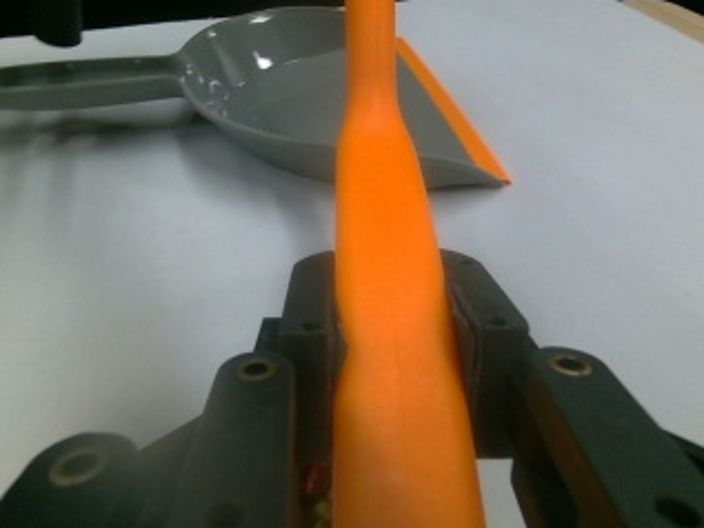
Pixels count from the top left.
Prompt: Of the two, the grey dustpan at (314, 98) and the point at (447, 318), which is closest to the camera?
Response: the point at (447, 318)

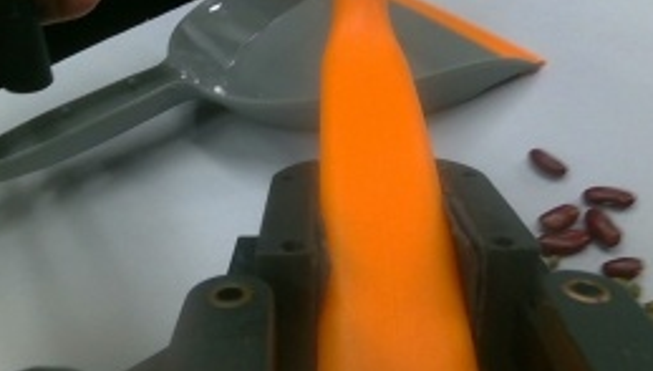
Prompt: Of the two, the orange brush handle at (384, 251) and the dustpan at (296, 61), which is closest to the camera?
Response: the orange brush handle

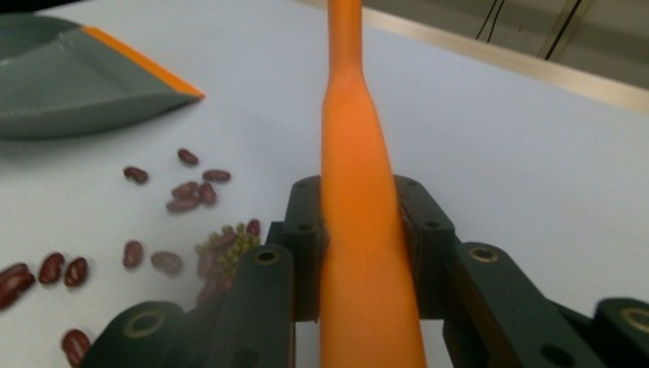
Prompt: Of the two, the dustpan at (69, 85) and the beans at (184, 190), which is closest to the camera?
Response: the beans

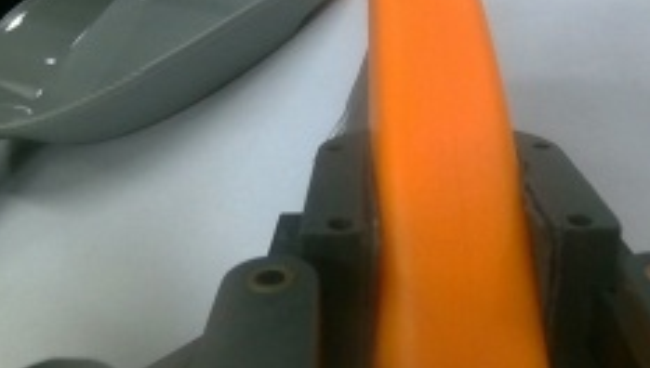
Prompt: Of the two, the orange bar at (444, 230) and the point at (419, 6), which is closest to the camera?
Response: the orange bar at (444, 230)

